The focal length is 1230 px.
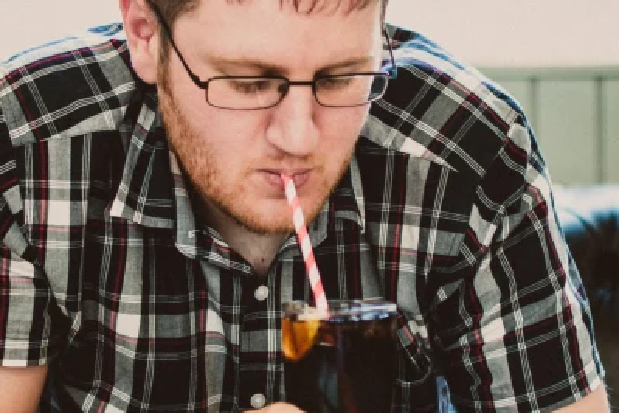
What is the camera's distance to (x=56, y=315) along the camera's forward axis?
4.29 feet

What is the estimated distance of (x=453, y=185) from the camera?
1.35m

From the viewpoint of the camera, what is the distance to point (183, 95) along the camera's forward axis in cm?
126

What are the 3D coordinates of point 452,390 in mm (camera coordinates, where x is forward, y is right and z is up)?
(1382, 158, -205)

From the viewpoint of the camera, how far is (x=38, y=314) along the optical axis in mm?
1272

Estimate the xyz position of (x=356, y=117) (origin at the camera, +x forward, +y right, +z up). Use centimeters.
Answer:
(122, 5, 9)

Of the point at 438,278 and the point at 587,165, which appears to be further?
the point at 587,165

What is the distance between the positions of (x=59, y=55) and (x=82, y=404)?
0.40 meters

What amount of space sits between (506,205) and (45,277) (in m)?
0.50

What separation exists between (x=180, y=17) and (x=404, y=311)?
15.9 inches

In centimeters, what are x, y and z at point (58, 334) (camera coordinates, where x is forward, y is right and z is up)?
(131, -27, -14)

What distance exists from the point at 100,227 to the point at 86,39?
255 millimetres

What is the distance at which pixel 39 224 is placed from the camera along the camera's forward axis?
129 cm

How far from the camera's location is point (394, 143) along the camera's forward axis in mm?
1383

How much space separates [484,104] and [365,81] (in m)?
0.23

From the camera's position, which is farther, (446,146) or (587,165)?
(587,165)

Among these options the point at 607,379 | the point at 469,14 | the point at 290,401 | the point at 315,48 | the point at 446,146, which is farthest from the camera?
the point at 469,14

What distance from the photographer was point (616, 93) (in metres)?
2.69

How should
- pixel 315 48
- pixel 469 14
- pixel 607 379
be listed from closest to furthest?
1. pixel 315 48
2. pixel 607 379
3. pixel 469 14

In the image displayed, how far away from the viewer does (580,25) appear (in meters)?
2.66

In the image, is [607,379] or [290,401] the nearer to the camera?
[290,401]

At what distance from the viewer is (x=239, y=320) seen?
1336mm

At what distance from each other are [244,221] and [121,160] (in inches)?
7.8
